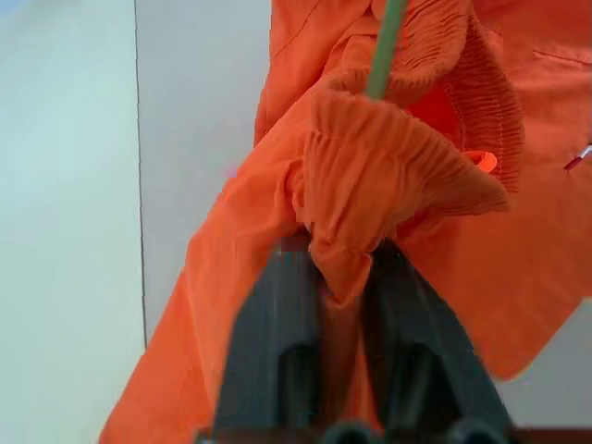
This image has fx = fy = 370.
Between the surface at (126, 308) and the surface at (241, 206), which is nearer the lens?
The surface at (241, 206).
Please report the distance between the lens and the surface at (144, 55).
40cm.
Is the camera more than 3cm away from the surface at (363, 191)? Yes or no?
Yes.
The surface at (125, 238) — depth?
31cm.
